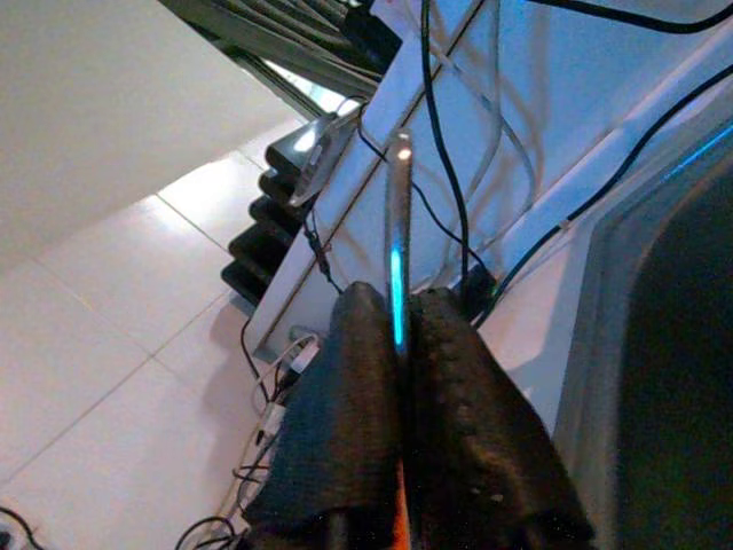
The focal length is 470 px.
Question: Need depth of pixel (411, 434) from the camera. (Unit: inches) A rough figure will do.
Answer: 3 in

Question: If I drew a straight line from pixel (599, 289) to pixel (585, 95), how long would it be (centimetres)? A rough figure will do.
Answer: 19 cm

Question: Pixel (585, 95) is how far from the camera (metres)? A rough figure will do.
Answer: 0.40 m

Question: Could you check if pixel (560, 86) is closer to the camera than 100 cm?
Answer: yes

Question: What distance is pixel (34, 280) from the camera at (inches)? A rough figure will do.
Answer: 31 in

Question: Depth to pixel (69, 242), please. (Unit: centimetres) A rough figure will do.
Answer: 84 cm

